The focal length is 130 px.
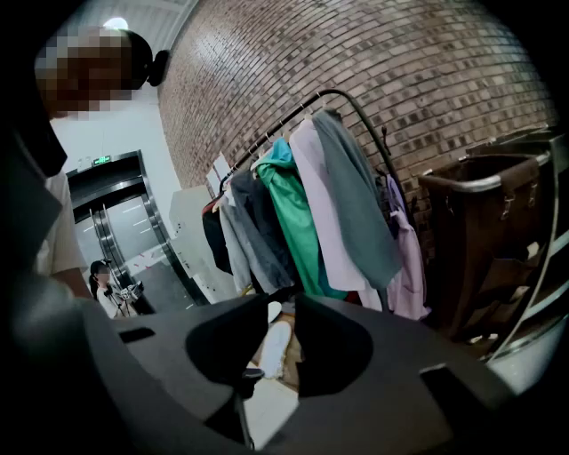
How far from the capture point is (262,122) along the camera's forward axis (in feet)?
3.326

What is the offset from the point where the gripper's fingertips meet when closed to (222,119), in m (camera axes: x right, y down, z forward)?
(-0.766, -1.384, 1.209)

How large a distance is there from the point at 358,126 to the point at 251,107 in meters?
1.037

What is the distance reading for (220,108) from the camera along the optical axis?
4.233 ft

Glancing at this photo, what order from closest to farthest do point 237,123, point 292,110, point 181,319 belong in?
point 181,319 < point 292,110 < point 237,123

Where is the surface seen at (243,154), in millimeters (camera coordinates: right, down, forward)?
(-435, -755, 1264)

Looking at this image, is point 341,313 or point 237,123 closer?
point 341,313

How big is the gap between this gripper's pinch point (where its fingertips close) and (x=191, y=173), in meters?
3.036

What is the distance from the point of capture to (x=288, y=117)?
86.4 cm

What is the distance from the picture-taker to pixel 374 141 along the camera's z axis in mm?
611

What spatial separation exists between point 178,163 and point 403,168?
3.967 metres

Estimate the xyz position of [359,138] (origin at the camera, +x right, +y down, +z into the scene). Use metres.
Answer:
(0.443, -0.527, 0.653)

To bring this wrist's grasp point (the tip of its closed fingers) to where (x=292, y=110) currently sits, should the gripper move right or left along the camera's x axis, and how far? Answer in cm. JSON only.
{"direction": "right", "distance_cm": 6.6}

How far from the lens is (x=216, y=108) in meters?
1.340

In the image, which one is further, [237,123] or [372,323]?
[237,123]

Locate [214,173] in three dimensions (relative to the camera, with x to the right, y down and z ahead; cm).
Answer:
(-98.7, -74.5, 168.9)

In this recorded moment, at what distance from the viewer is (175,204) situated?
127.8 cm

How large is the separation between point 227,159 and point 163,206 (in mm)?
2155

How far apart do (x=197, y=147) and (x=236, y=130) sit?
46.56 inches

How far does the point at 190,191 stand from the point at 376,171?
1822mm

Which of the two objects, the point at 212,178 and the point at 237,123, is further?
the point at 212,178

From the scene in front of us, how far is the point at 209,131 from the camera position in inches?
60.74

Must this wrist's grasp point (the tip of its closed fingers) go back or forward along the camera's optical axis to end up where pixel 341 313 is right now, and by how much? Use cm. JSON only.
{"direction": "back", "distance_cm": 4.5}

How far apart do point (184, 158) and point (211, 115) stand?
138.0 centimetres

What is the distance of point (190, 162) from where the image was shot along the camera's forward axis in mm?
2167

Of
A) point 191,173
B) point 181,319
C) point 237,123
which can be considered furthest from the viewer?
point 191,173

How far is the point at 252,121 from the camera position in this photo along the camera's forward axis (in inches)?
42.20
